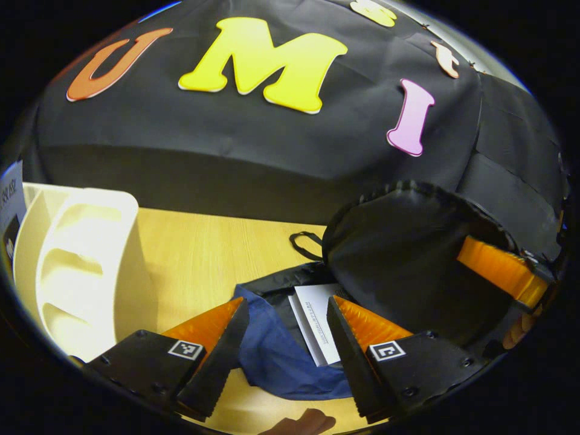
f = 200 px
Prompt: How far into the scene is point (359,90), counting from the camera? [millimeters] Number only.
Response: 389

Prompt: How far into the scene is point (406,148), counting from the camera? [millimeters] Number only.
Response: 468

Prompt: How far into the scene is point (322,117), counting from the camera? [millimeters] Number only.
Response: 422

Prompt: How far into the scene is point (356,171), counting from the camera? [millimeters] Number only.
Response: 521

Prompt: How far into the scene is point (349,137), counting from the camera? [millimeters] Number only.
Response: 462

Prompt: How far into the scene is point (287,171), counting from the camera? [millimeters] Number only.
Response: 484

